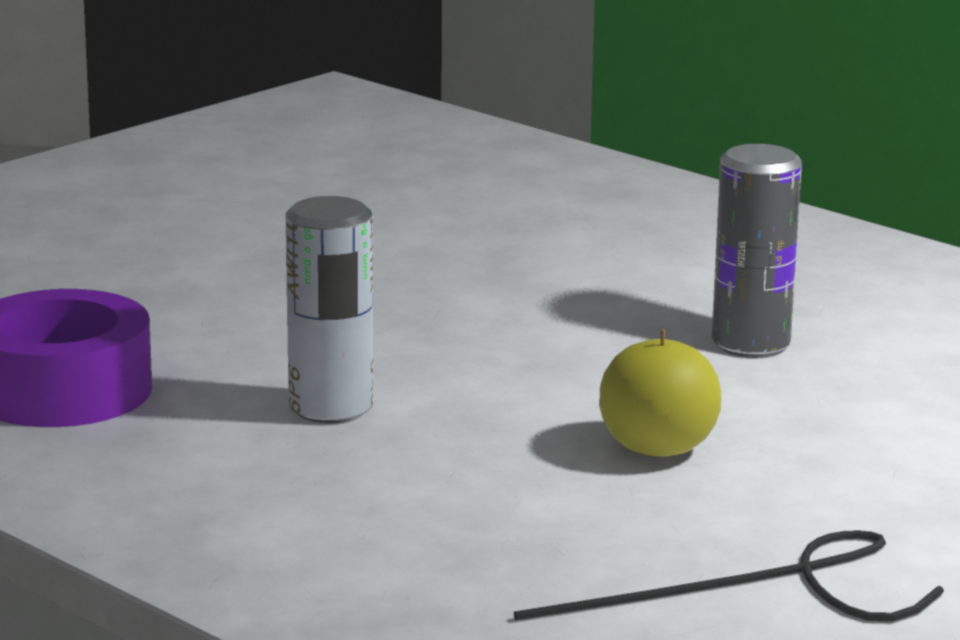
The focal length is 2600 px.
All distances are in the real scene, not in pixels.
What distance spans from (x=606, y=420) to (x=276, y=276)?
0.377 meters

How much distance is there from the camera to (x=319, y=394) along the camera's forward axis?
1.603m

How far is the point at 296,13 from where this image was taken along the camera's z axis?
4200 mm

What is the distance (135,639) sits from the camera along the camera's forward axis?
1405 mm

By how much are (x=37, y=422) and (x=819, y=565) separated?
0.495m

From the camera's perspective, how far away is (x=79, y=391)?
1.599m

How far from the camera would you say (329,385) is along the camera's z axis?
160.1 centimetres

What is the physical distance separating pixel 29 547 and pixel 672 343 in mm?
400

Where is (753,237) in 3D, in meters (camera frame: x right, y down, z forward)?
(0.178, -0.054, 1.688)

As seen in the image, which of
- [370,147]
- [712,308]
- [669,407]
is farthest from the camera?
[370,147]

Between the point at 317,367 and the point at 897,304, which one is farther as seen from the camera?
the point at 897,304

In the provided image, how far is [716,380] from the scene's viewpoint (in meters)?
1.559

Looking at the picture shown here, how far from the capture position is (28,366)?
1.590 metres

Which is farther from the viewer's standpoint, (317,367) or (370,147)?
(370,147)

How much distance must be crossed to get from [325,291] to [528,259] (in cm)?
34.1

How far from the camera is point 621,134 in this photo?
3.188 meters

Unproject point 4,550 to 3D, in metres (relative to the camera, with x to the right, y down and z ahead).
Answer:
(-0.269, 0.131, 1.471)

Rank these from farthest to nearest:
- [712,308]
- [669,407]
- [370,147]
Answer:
[370,147]
[712,308]
[669,407]

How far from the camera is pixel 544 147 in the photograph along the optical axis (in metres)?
2.140

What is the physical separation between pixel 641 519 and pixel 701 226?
1.676ft

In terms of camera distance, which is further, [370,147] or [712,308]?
[370,147]

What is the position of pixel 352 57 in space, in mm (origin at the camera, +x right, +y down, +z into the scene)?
(-212, -437, 4323)

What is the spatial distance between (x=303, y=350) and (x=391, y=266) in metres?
0.287
